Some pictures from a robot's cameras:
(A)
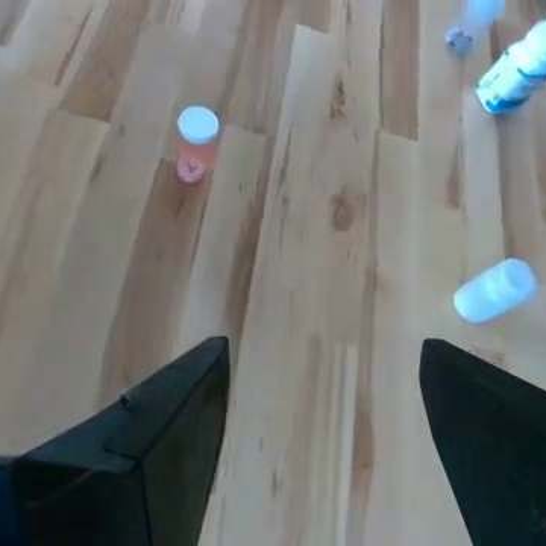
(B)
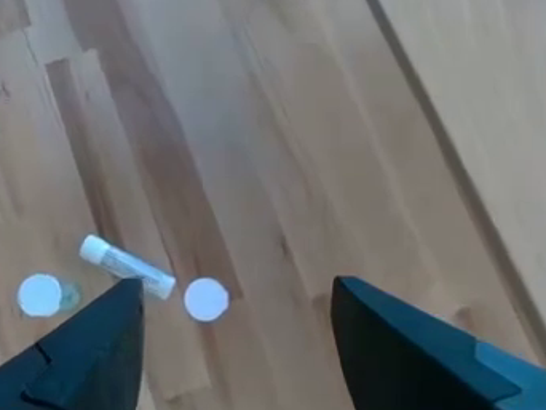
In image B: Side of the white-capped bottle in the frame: left.
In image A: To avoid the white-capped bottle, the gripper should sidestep left.
